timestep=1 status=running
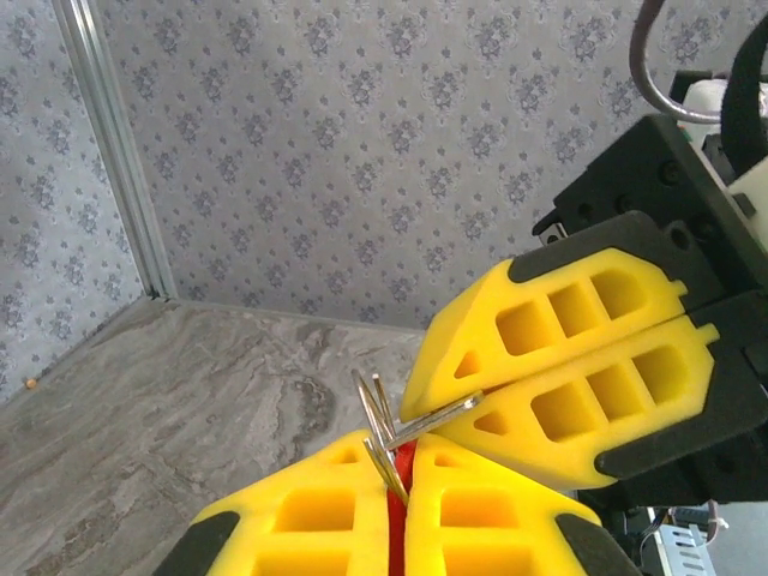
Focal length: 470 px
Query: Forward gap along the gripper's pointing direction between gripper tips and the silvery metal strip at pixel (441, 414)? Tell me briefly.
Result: That'd be 0.007 m.
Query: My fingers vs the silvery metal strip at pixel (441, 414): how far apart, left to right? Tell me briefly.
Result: Best guess: 0.009 m right.
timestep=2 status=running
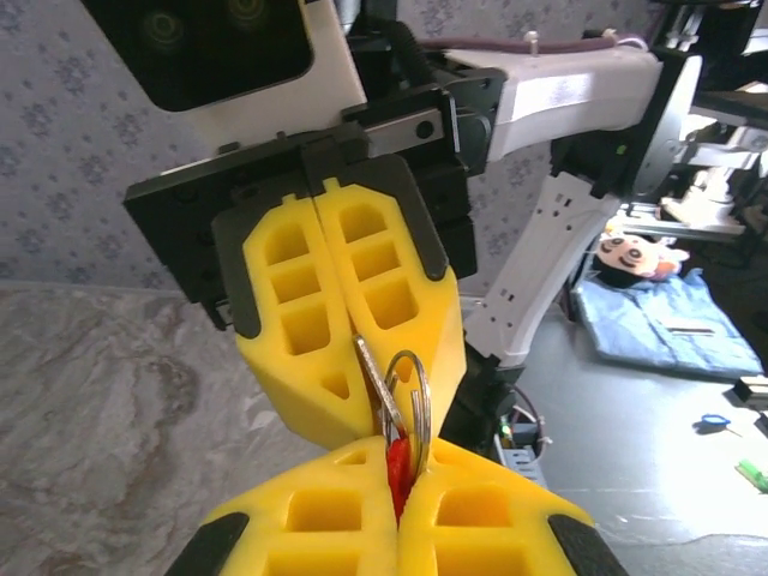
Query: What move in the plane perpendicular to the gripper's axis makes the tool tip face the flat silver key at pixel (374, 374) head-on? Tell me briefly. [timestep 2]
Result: Roughly 0.005 m left and 0.015 m up.
